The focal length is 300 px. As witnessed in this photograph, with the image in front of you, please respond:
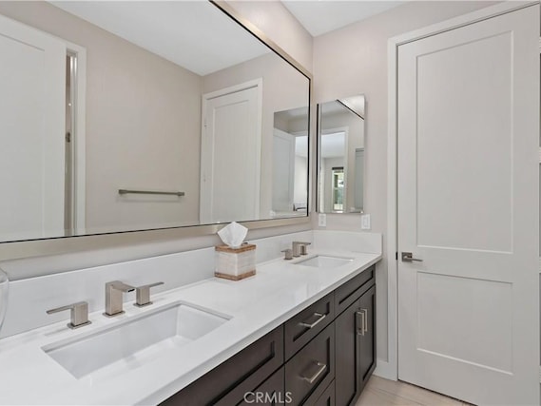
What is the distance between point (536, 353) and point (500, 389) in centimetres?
31

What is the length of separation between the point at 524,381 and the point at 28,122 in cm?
262

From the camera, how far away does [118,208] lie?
3.78 ft

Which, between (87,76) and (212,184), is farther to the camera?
(212,184)

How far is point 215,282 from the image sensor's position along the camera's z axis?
4.66 ft

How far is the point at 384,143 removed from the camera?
2131mm

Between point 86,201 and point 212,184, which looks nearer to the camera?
point 86,201

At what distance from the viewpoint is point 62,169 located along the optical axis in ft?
3.27

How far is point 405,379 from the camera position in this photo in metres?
2.02

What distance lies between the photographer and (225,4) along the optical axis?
1585 millimetres

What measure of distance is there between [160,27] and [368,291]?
6.18 ft

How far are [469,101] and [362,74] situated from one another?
756 mm

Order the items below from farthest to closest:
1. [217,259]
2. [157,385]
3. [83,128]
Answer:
[217,259] → [83,128] → [157,385]

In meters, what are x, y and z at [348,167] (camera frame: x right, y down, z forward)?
(0.60, -0.27, 2.27)

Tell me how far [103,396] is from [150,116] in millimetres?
1016

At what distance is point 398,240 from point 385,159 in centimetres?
58

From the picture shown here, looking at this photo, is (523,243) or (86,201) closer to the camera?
(86,201)

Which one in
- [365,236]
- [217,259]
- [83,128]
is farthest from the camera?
[365,236]

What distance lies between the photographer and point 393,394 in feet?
6.25

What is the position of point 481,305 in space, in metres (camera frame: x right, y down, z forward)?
(1.30, 0.63, 1.79)

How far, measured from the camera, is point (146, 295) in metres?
1.12

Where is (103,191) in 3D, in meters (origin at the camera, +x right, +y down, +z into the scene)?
(-0.61, -0.04, 1.11)

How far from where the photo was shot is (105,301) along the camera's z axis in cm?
106
